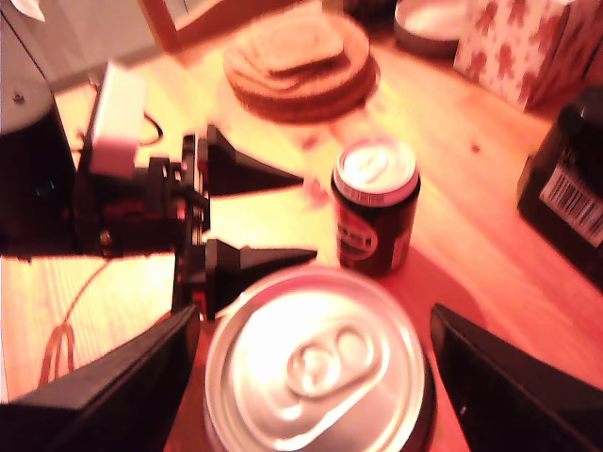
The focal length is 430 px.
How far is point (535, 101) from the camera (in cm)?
47.9
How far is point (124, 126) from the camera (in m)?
0.23
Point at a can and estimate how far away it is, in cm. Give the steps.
Location: (375, 181)
Opposite edges: (335, 207), (415, 207)
Size in the image = 415 − 335 = 80 px
Real size ≈ 5.8 cm
Distance from the camera = focal length × real size / size in the image = 430 × 5.8 / 80 = 31.2 cm
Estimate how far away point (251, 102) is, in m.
0.51
